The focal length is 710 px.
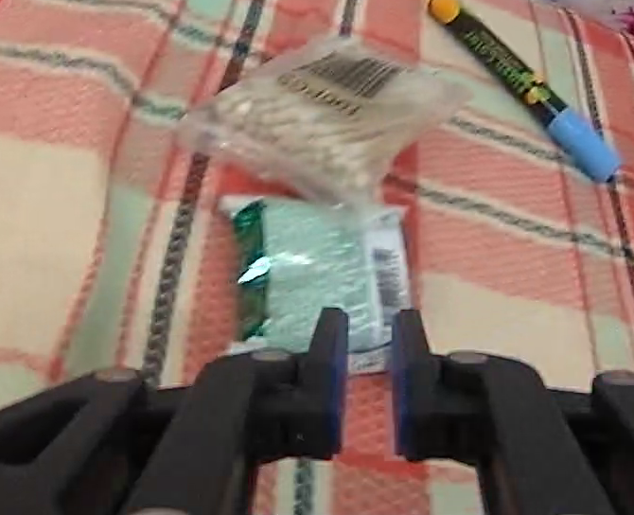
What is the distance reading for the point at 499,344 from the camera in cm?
25.4

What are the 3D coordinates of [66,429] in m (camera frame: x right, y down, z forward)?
(-0.031, 0.022, 0.082)

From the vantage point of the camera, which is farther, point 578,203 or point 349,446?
point 578,203

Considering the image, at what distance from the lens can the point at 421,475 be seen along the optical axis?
0.707 ft

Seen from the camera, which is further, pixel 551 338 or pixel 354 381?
pixel 551 338

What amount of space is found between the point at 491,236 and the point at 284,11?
0.142 meters

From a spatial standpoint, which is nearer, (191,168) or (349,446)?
(349,446)

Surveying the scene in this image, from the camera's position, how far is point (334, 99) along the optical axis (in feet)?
0.806

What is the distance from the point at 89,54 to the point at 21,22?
34 mm

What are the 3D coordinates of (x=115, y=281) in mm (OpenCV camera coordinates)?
(-63, 9, 217)

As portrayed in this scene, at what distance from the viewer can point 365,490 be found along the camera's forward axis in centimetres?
20.7

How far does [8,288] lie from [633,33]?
0.455 metres

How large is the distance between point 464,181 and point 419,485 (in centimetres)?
13.8

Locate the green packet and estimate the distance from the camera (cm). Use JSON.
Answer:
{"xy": [324, 265], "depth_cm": 22.1}

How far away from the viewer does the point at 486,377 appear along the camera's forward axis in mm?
97

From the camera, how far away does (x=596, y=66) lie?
39.4 centimetres

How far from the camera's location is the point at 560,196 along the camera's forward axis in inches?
12.29

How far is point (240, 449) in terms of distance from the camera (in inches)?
3.18
